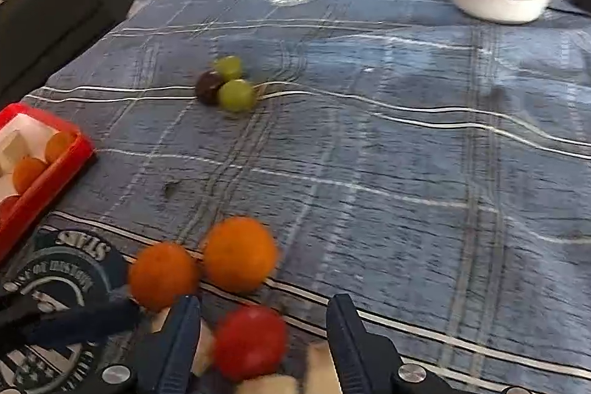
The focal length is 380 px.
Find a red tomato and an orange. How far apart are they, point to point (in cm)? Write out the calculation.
Red tomato: pixel (252, 335), depth ≈ 14.4 cm
Orange: pixel (239, 250), depth ≈ 17.1 cm
Gap across the image ≈ 3.2 cm
Depth gap = 17.1 - 14.4 = 2.7 cm
Distance = sqrt(gap across the image^2 + depth gap^2) = sqrt(3.2^2 + 2.7^2) = 4.2 cm
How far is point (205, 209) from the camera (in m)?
0.23
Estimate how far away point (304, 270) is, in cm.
18.6
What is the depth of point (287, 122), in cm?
25.9
